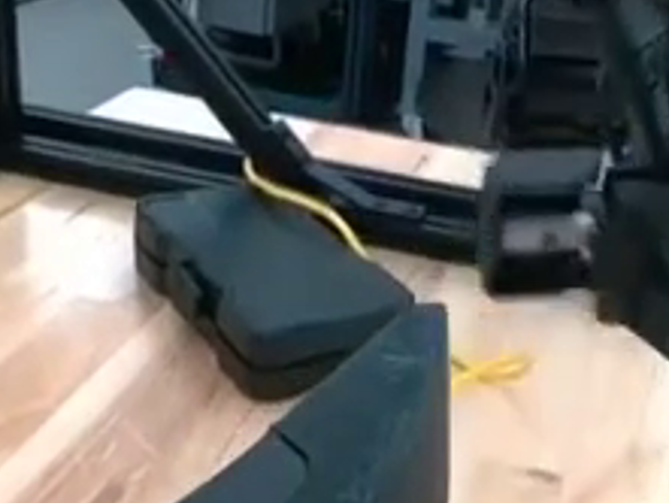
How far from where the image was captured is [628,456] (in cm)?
44.2

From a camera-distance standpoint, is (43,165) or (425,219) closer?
(425,219)

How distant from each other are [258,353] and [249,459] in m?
0.376

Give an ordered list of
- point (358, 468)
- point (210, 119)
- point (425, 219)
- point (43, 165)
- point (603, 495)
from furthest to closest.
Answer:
point (210, 119), point (43, 165), point (425, 219), point (603, 495), point (358, 468)

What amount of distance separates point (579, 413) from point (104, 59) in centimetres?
280.4

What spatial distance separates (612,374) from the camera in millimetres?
497

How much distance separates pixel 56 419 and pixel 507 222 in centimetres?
24.1

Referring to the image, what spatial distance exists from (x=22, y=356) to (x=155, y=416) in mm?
80

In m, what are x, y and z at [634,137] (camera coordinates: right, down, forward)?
(0.107, -0.040, 0.337)

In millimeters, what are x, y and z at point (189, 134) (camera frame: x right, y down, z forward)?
(-96, -81, 689)

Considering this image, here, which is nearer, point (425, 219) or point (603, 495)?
point (603, 495)

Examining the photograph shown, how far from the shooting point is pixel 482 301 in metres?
0.555

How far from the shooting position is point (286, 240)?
533mm

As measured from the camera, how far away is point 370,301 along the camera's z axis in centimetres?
48.1

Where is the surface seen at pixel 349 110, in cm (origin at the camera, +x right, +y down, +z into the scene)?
(4.8, -37.1, 257.6)

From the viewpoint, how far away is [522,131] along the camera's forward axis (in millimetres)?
534

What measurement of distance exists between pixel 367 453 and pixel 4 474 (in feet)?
1.241

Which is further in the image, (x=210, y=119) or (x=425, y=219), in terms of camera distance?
(x=210, y=119)

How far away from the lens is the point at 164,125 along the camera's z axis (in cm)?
76.0

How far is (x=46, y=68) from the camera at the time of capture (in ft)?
9.761

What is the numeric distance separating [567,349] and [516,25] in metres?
0.176

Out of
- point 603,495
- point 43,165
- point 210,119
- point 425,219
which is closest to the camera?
point 603,495

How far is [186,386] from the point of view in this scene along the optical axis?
0.477m
